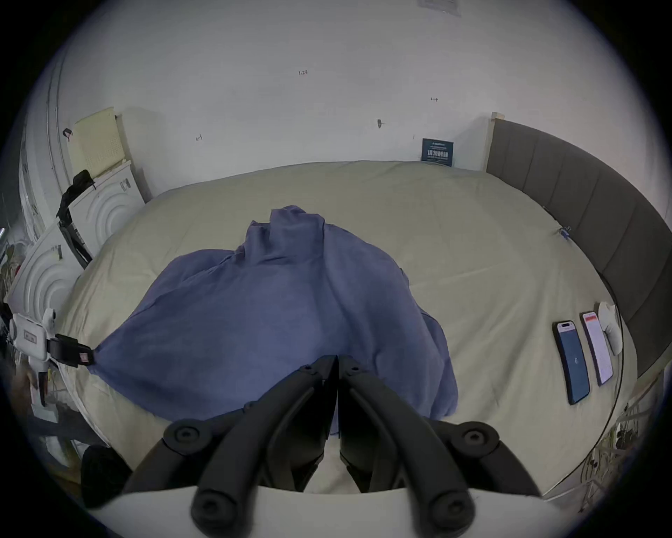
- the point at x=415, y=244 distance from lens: 34.8 cm
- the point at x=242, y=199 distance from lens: 59.2 cm
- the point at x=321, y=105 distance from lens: 71.4 cm
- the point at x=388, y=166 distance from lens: 73.0 cm
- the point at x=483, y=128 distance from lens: 67.3 cm
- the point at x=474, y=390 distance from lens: 16.6 cm
